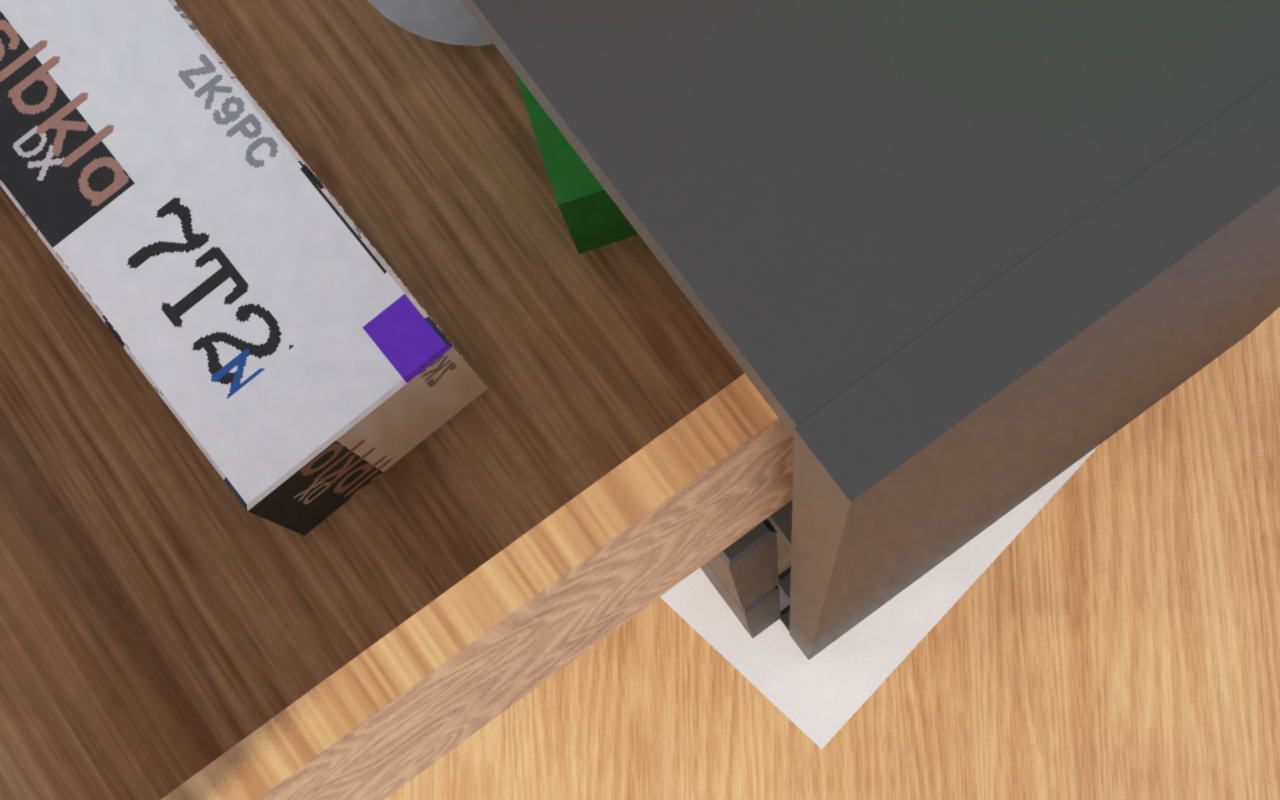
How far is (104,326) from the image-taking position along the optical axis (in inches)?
14.09

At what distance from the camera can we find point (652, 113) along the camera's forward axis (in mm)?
220

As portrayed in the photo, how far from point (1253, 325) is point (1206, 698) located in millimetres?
128

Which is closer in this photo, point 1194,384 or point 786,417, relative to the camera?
point 786,417

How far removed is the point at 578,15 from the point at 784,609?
15.81 inches

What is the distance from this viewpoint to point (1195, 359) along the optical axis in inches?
19.94

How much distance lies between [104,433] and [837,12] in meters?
0.20

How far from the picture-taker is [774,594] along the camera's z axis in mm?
492

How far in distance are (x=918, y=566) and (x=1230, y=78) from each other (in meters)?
0.31

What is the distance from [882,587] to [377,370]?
20.9 centimetres

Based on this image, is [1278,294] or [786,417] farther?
[1278,294]

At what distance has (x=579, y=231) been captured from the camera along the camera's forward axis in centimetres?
33.9

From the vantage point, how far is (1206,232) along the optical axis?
21.1cm

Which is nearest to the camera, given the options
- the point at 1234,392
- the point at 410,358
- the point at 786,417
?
the point at 786,417

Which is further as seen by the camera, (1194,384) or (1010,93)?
(1194,384)

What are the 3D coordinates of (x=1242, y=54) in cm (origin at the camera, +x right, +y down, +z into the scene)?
(7.4, -4.2, 21.5)

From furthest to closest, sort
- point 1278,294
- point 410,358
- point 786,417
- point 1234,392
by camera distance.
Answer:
point 1234,392
point 1278,294
point 410,358
point 786,417

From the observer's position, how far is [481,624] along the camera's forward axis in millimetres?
245

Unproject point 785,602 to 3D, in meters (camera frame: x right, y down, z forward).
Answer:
(0.048, 0.067, 0.580)

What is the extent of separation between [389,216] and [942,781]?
332 mm

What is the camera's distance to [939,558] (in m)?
0.57

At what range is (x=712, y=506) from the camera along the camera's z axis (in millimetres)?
281

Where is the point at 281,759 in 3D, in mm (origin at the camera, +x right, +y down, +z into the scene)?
(-50, 50, 244)
